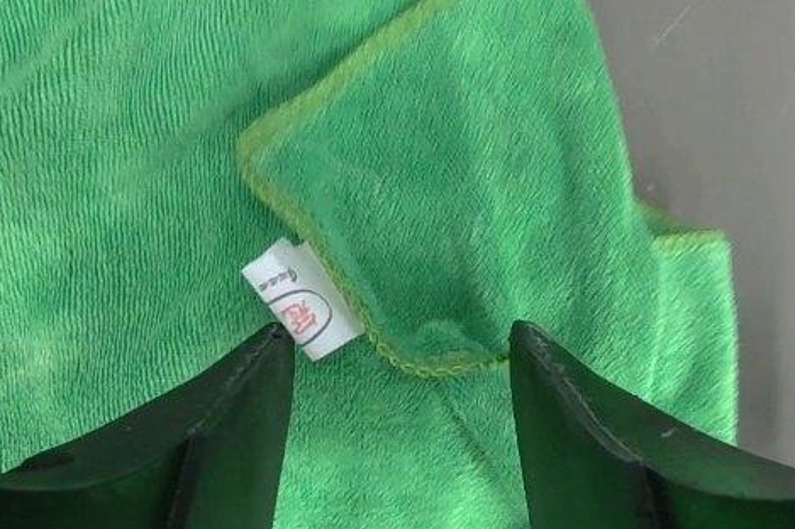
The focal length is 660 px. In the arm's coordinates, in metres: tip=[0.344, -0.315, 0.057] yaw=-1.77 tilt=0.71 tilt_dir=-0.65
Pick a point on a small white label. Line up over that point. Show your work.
Small white label: pixel (287, 277)
Where the gripper would land: (385, 324)
Offset right in the picture ≈ -0.022 m
Offset up in the picture ≈ 0.012 m
Picture right, in the arm's axes = (cos(yaw), sin(yaw)) = (cos(-1.77), sin(-1.77)) = (-0.198, -0.980)
Picture up, in the arm's axes = (-sin(yaw), cos(yaw)) = (0.980, -0.198)
Move = offset right × picture right + offset up × picture up = -0.022 × (-0.198, -0.980) + 0.012 × (0.980, -0.198) = (0.016, 0.019) m
New position = tip + move = (0.344, -0.315) + (0.016, 0.019) = (0.360, -0.296) m
Distance to move = √(0.016² + 0.019²) = 0.025 m
Lined up already (within 0.02 m)? 0.025 ≥ 0.02, so no
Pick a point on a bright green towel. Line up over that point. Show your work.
Bright green towel: pixel (94, 116)
Where the gripper would land: (385, 324)
Offset right in the picture ≈ -0.061 m
Offset up in the picture ≈ 0.050 m
Picture right, in the arm's axes = (cos(yaw), sin(yaw)) = (cos(-1.77), sin(-1.77)) = (-0.198, -0.980)
Picture up, in the arm's axes = (-sin(yaw), cos(yaw)) = (0.980, -0.198)
Move = offset right × picture right + offset up × picture up = -0.061 × (-0.198, -0.980) + 0.050 × (0.980, -0.198) = (0.061, 0.050) m
New position = tip + move = (0.344, -0.315) + (0.061, 0.050) = (0.405, -0.265) m
Distance to move = √(0.061² + 0.050²) = 0.079 m
Lined up already (within 0.02 m)? 0.079 ≥ 0.02, so no
